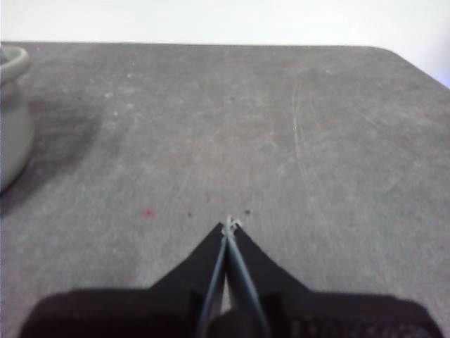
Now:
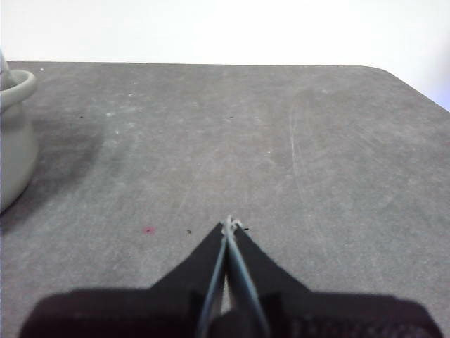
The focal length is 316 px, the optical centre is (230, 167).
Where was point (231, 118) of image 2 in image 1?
[232, 99]
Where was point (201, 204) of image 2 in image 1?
[202, 187]
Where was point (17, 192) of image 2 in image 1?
[13, 174]
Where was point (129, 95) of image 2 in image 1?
[128, 76]
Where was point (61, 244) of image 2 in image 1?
[60, 227]
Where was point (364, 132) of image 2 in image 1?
[369, 114]
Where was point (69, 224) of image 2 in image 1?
[67, 207]
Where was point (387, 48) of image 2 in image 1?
[394, 27]
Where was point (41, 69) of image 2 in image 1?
[38, 49]
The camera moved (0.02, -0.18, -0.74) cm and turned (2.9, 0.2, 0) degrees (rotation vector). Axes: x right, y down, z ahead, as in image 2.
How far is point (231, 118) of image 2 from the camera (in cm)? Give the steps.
Match in image 1: (232, 99)
Lens distortion: small
With the camera's turn undone = (232, 99) rotated by (-2.9, -0.2, 0) degrees = (231, 116)
Disparity in y = 116 - 118 = -2 px, too small to triangulate
Depth ≈ 49.2 cm
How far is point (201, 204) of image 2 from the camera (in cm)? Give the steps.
Match in image 1: (202, 187)
Lens distortion: small
With the camera's turn undone = (202, 187) rotated by (-2.9, -0.2, 0) degrees = (201, 203)
Disparity in y = 203 - 204 = -1 px, too small to triangulate
Depth ≈ 32.0 cm
